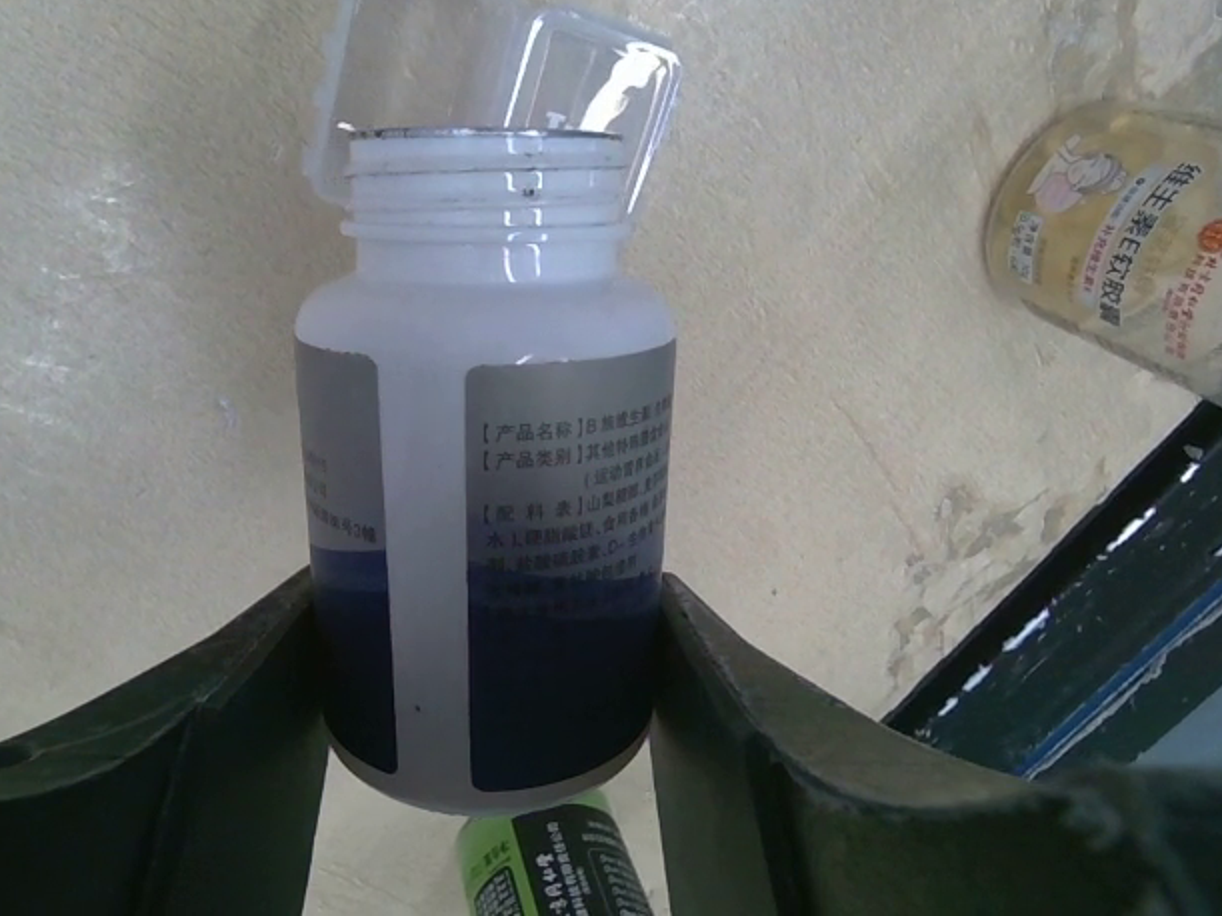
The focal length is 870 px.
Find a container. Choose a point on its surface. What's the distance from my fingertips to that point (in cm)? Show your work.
Where the fingertips would meet: pixel (494, 584), depth ~ 14.8 cm
Container: pixel (1177, 225), depth ~ 16.0 cm
Ahead = object depth - fingertip depth = 16.0 - 14.8 = 1.2 cm
Right of the fingertips ~ 12.8 cm
Down from the fingertips ~ -6.5 cm
Total distance = sqrt(ahead**2 + right**2 + down**2) = sqrt(1.2**2 + 12.8**2 + (-6.5)**2) = 14.4 cm
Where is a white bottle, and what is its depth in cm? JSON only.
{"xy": [487, 345], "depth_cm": 9.5}
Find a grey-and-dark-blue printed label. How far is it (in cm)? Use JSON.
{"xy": [571, 421], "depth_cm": 9.8}
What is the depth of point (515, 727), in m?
0.108
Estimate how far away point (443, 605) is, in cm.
10.3
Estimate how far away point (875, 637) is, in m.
0.269
